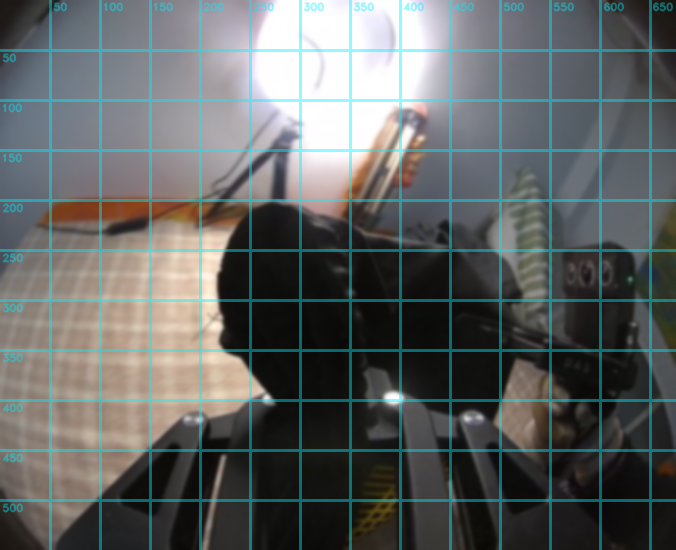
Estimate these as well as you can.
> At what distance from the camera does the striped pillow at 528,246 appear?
68.5 cm.
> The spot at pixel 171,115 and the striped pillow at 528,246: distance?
101.3 cm.
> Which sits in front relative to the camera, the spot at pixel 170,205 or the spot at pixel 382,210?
The spot at pixel 170,205.
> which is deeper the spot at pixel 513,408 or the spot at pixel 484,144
The spot at pixel 484,144.
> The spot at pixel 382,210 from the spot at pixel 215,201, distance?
33.9 cm.
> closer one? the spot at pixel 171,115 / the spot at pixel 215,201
The spot at pixel 171,115.
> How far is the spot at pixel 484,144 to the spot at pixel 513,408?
68.1 cm.
